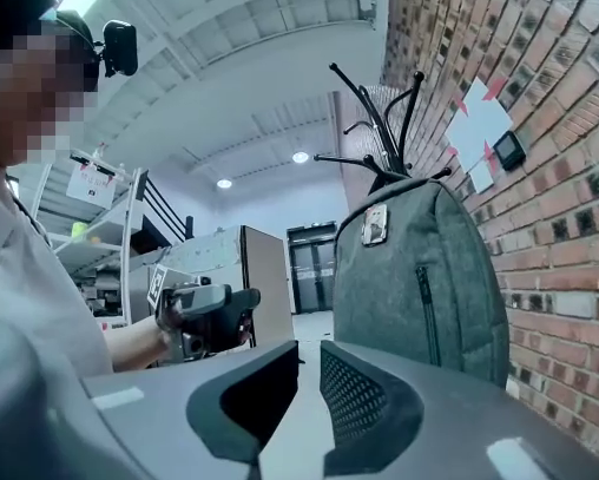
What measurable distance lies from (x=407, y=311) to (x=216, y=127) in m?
1.72

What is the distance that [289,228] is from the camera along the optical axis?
18.384 ft

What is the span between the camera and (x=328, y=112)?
13.674 ft

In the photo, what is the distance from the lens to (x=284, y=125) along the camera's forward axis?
4.62 m

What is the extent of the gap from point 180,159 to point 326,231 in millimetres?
4926

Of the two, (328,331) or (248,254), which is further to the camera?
(328,331)

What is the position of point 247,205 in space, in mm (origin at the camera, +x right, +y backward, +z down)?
(-1808, -6048, -1189)

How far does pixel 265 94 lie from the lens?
3.661ft

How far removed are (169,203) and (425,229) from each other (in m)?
5.18

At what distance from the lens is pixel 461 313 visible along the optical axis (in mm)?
144

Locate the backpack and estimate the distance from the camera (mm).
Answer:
[418,288], 190 mm

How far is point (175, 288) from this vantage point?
233mm

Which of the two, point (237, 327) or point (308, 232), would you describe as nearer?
point (237, 327)

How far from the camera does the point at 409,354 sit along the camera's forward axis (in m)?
0.18

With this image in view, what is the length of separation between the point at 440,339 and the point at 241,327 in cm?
25.8

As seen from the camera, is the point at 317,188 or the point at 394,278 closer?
the point at 394,278

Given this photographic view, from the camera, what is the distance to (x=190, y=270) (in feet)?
6.13

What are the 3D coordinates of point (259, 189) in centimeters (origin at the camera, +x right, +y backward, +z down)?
(-137.6, -609.7, -176.9)
